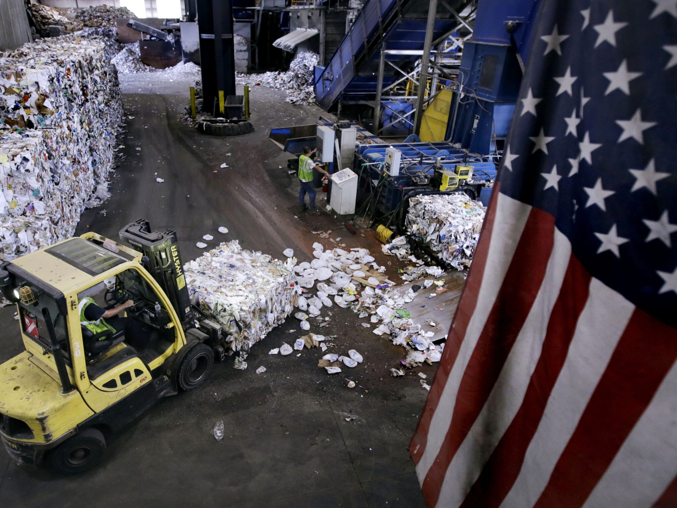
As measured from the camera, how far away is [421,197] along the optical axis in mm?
8931

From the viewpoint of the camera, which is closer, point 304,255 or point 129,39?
point 304,255

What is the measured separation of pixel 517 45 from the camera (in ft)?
30.9

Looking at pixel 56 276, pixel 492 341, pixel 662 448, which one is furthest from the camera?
pixel 56 276

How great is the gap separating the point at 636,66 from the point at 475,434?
1744 mm

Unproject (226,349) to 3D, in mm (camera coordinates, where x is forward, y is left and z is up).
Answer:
(6105, 1610, -1358)

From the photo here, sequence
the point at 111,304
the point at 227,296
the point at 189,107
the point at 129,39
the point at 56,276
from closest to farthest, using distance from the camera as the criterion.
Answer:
the point at 56,276, the point at 111,304, the point at 227,296, the point at 189,107, the point at 129,39

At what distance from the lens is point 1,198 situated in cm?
713

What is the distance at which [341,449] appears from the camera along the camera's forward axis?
16.5ft

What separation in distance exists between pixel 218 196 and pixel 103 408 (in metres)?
7.58

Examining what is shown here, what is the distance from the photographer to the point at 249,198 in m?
11.3

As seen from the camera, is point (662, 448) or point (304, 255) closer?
point (662, 448)

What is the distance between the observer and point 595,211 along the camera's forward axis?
1710 mm

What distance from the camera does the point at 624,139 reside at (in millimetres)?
1579

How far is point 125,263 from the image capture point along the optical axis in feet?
14.4

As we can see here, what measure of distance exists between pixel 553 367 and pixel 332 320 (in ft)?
17.4

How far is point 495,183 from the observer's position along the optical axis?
2.13 m

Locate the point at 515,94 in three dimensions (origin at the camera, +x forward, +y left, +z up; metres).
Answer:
(10.19, -4.04, 3.64)

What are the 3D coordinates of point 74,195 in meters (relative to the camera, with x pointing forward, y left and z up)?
(9.39, 5.92, 1.31)

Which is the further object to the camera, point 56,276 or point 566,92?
point 56,276

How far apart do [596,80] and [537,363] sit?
1182 mm

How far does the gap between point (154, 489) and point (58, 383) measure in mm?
1489

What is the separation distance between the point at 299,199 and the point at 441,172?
3427 mm
